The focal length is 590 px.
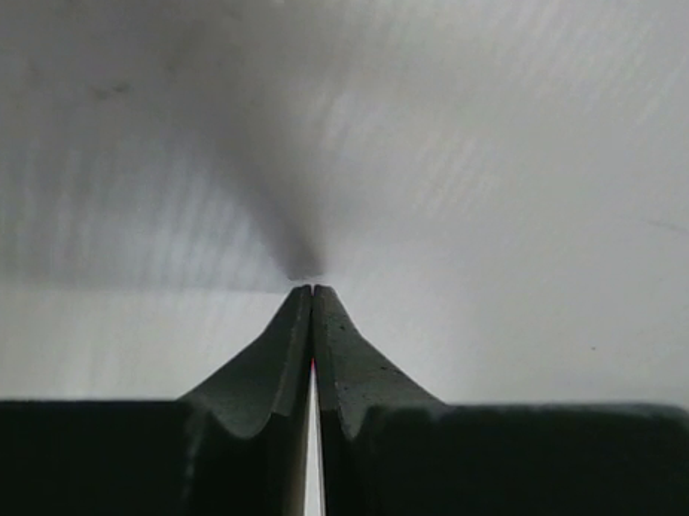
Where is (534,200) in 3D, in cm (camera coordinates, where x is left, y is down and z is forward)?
(-4.9, -1.5, 15.2)

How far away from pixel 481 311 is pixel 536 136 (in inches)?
2.62

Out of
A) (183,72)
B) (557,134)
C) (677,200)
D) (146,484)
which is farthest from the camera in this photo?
(677,200)

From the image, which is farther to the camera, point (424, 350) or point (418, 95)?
point (424, 350)

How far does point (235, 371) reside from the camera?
0.296 feet

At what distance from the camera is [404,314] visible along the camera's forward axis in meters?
0.180

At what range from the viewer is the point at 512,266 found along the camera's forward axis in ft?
0.562

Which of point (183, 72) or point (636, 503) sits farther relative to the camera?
point (183, 72)

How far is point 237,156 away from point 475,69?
5.4cm

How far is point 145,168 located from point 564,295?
13.2 centimetres

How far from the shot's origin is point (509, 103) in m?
0.128

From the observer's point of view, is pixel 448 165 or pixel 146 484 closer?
pixel 146 484

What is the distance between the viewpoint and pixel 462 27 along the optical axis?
4.43 inches

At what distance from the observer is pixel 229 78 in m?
0.112

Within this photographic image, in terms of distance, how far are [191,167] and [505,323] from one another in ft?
0.381

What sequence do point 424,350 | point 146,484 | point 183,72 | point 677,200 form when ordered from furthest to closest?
point 424,350, point 677,200, point 183,72, point 146,484

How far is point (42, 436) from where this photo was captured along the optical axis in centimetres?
3.1

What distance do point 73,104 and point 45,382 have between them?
0.103m

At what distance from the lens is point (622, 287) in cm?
18.9

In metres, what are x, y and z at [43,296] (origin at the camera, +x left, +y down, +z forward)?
(0.079, 0.010, 0.149)

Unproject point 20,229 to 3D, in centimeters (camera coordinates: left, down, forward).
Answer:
(7.5, -0.6, 13.1)

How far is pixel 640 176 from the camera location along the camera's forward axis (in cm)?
15.3

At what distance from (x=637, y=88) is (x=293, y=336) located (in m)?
0.094
